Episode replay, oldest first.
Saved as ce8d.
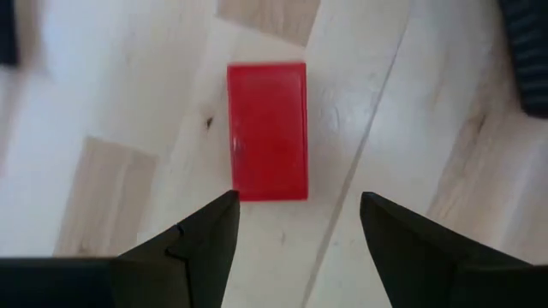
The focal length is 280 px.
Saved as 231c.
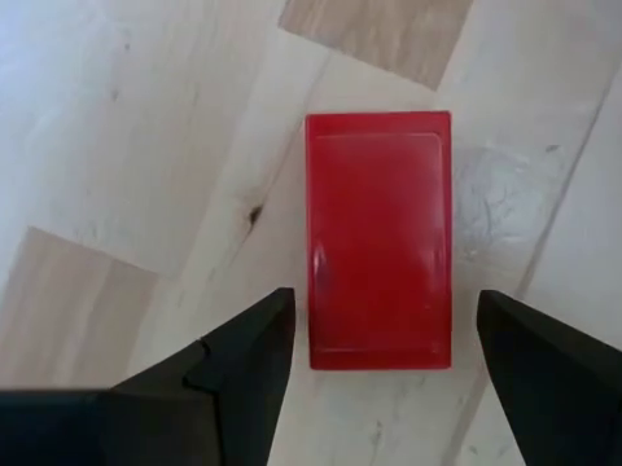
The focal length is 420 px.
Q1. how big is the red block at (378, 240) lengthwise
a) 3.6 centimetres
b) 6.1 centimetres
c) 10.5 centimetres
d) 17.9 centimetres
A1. b) 6.1 centimetres

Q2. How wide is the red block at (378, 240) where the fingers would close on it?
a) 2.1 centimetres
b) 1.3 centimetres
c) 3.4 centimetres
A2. c) 3.4 centimetres

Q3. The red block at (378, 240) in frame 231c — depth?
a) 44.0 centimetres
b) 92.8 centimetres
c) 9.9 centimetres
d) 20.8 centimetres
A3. c) 9.9 centimetres

